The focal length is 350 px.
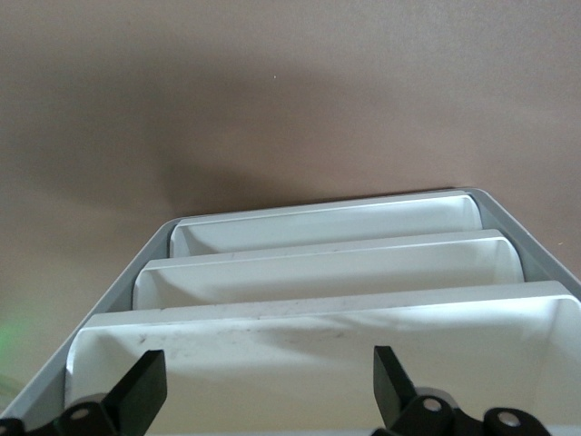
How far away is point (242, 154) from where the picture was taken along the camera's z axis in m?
0.300

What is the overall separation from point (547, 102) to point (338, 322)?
0.765 ft

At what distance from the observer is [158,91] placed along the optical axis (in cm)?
28.0

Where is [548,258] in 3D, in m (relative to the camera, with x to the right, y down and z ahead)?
(0.141, 0.020, 0.192)

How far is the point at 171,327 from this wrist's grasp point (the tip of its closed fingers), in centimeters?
5.9

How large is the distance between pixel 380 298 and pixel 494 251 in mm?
95

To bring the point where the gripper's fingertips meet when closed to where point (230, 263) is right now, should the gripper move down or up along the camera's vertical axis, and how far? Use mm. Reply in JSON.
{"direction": "up", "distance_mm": 32}

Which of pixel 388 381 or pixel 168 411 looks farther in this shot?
pixel 168 411

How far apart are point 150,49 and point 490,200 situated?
28.2cm

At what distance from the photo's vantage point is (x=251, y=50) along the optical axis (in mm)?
259

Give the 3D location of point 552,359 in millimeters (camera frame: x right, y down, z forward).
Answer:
(126, 67, 169)

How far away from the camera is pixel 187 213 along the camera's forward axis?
33.3 centimetres

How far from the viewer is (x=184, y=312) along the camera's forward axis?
0.191 metres

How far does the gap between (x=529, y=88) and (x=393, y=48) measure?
105mm

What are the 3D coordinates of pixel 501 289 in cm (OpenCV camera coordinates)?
(10.0, 3.2, 16.8)

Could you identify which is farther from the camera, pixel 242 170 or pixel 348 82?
pixel 242 170

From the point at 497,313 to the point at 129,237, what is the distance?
322 mm

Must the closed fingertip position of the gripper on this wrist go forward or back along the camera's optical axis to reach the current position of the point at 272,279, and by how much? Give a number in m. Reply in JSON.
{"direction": "forward", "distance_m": 0.083}

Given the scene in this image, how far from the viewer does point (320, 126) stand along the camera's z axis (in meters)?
0.283

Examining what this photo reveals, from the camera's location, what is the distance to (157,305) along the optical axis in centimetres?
25.1

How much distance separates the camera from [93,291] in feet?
1.283

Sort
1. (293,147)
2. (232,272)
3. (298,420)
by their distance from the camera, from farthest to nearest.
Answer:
(293,147) → (232,272) → (298,420)

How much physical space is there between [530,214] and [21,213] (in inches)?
18.87

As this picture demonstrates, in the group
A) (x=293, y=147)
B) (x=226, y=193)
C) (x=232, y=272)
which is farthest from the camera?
(x=226, y=193)

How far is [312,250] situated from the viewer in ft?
0.798

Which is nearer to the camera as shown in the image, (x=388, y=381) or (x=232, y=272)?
(x=388, y=381)

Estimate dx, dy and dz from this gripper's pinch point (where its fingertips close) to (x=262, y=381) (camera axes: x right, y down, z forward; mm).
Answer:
(-6, 25, 28)
